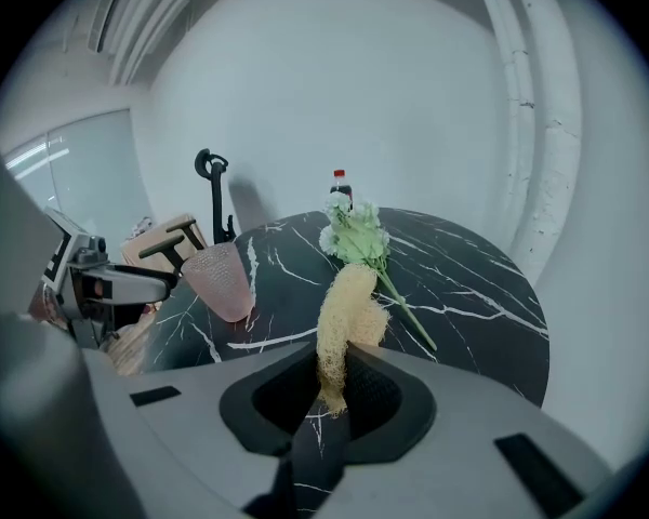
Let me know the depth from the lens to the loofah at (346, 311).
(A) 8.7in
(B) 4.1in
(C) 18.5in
B
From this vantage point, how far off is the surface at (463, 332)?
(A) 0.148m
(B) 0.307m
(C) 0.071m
A
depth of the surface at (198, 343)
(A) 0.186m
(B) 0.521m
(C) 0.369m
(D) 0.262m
A
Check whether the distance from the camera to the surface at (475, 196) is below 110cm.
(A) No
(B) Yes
B
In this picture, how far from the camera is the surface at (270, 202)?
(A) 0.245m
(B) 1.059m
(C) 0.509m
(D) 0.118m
B
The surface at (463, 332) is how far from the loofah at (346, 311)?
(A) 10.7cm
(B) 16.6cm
B
